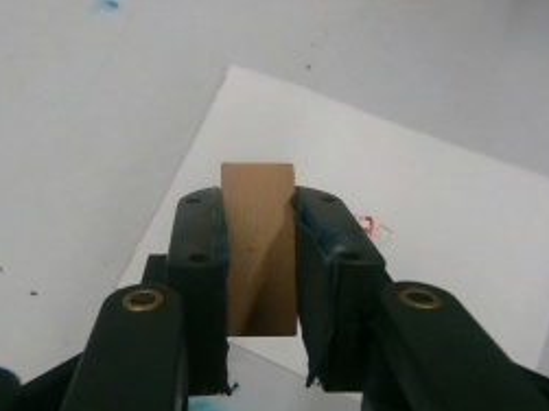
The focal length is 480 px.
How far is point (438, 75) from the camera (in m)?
0.194
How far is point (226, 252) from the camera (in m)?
0.079
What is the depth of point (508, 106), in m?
0.187
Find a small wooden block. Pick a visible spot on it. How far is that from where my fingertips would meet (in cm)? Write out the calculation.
Where the fingertips would meet: at (253, 239), depth: about 10.8 cm
Small wooden block: at (259, 245), depth: about 9.8 cm
Forward = object depth - fingertip depth = 9.8 - 10.8 = -1.0 cm
Right of the fingertips: about 0.1 cm
Down from the fingertips: about 0.2 cm
Total distance = sqrt(forward^2 + right^2 + down^2) = sqrt((-1.0)^2 + 0.1^2 + 0.2^2) = 1.0 cm
